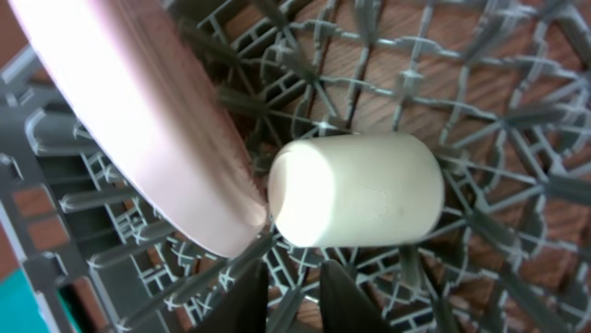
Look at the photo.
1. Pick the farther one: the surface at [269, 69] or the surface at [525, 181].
The farther one is the surface at [269, 69].
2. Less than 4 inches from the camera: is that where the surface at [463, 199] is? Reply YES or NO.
NO.
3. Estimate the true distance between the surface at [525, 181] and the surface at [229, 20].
It comes to 11 inches.
